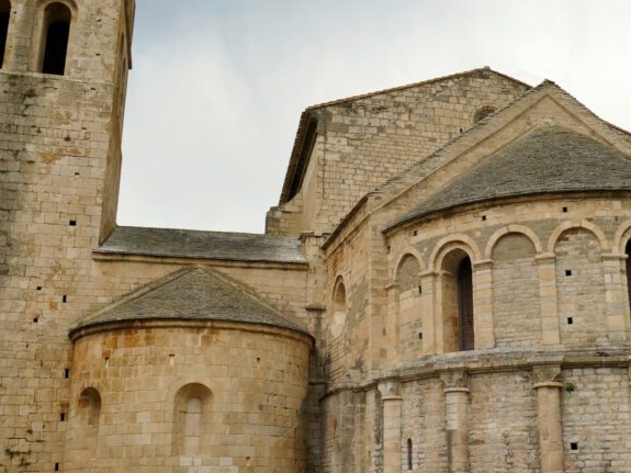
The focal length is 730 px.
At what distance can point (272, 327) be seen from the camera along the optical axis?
713 inches

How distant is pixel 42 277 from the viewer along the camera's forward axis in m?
20.2

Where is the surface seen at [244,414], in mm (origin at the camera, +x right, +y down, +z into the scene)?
(-1626, 4143, 17267)

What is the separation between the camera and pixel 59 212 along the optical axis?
20936mm

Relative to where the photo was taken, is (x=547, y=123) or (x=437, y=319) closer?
(x=437, y=319)

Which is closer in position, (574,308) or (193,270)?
(574,308)

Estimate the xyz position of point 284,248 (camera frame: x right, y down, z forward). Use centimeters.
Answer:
(-87, 37, 2200)

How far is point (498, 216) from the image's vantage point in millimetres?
14825

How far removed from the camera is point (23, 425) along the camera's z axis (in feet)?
62.1

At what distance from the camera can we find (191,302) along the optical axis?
18323 millimetres

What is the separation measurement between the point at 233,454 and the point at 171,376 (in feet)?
7.42

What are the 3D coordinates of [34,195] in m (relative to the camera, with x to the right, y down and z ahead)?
(-7.53, -1.08, 21.04)

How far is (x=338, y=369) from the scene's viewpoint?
18818 millimetres

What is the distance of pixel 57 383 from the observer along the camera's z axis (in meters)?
19.3

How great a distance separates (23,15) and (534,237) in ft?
54.5

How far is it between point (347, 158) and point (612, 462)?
11.9 m

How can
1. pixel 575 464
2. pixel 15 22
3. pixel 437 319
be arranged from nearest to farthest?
pixel 575 464
pixel 437 319
pixel 15 22

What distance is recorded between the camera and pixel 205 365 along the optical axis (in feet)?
56.8

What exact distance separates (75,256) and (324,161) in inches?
285

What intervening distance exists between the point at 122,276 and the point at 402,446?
31.3 ft

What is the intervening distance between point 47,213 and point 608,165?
14.7 m

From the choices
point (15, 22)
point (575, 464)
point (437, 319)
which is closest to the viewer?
point (575, 464)

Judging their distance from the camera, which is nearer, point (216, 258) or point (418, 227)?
point (418, 227)
